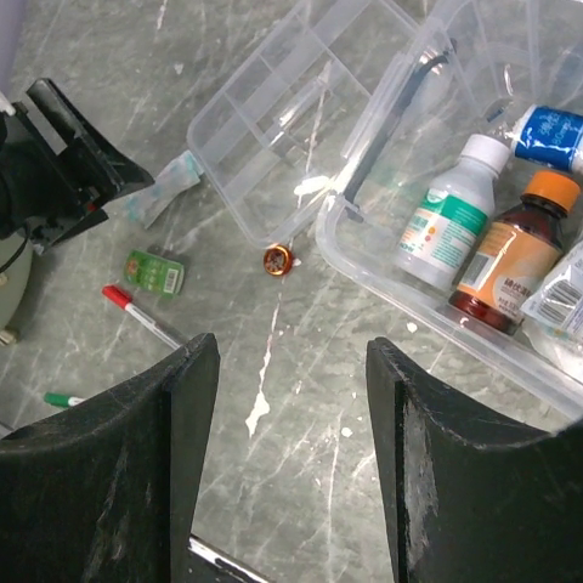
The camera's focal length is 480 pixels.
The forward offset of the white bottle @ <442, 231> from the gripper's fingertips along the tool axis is 13.6 cm.
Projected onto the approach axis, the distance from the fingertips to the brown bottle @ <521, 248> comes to 11.3 cm.
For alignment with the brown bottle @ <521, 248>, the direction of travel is right.
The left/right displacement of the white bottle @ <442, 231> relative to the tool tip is 8.6 cm to the right.
